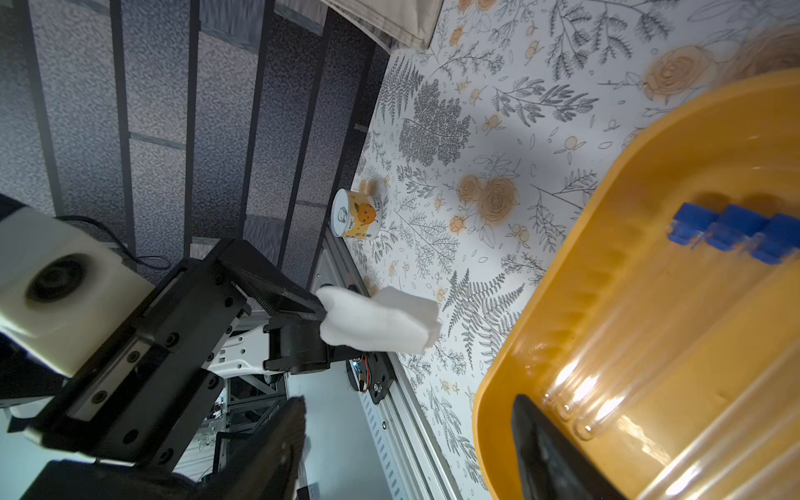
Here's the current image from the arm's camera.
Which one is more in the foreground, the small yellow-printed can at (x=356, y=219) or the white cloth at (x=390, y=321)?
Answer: The white cloth.
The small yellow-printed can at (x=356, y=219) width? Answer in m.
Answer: 0.089 m.
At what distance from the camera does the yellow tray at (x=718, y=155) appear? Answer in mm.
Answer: 140 mm.
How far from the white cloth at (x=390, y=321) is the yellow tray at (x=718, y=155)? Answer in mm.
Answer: 185 mm.
